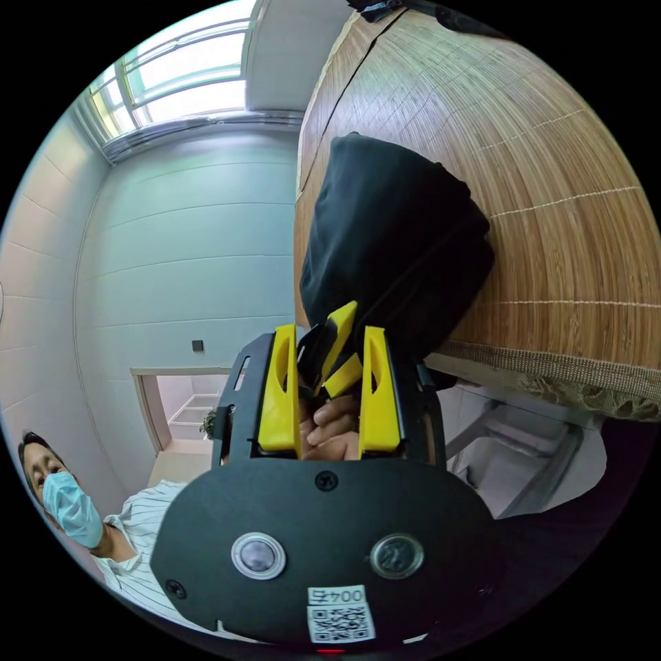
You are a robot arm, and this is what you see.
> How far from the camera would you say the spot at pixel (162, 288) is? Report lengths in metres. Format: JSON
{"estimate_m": 1.7}
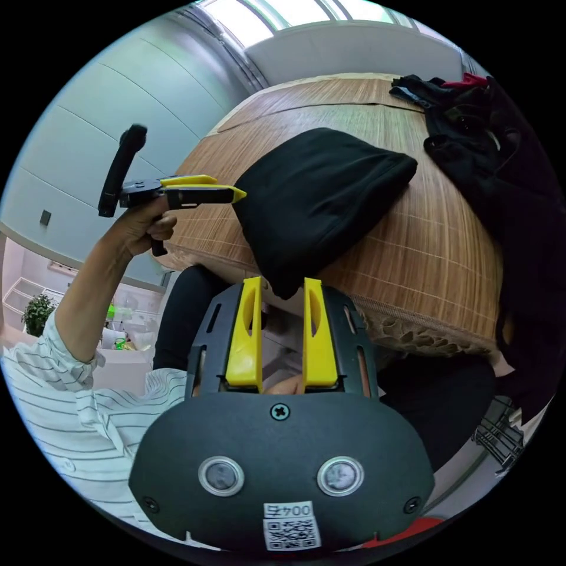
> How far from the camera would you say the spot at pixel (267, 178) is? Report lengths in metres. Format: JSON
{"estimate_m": 0.3}
